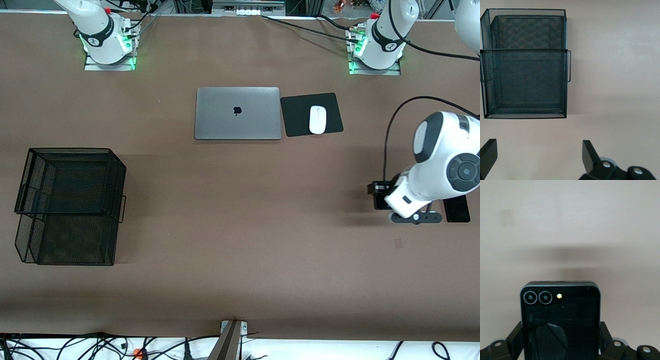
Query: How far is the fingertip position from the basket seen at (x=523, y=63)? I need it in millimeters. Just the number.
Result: 419
